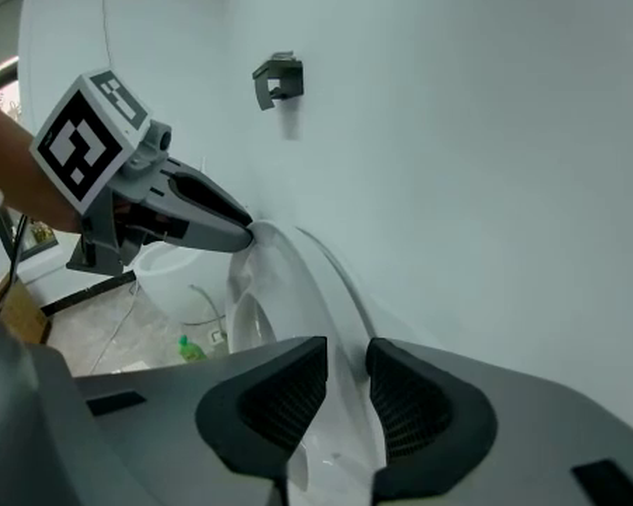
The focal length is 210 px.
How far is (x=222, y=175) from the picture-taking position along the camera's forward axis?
1495mm

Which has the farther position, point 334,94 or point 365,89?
point 334,94

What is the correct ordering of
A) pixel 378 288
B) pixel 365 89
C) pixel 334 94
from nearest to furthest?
pixel 365 89
pixel 334 94
pixel 378 288

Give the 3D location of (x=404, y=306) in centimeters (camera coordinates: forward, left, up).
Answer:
(49.5, -21.7, -13.6)

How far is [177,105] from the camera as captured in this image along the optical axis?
1.159 metres

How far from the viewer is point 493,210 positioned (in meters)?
0.248

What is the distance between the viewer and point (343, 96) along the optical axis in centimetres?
42.1

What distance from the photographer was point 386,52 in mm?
283

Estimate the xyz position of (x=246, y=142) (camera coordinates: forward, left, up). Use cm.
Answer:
(114.5, 42.4, 63.7)

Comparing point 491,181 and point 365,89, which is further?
point 365,89

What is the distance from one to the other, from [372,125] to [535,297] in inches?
17.21

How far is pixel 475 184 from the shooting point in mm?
259

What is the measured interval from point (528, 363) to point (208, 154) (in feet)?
6.132

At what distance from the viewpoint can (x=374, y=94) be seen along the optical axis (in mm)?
349

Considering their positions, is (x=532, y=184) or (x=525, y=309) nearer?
(x=532, y=184)

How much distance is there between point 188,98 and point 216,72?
0.867 ft

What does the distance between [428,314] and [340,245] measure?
329mm

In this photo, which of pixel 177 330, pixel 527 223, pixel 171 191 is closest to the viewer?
pixel 171 191

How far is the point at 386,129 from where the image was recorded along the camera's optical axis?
0.361 metres

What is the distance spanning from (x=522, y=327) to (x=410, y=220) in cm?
28.8

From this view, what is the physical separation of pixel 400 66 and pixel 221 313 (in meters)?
1.169

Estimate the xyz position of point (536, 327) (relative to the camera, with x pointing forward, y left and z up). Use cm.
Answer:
(23.0, -35.0, -13.0)

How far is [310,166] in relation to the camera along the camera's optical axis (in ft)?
2.117
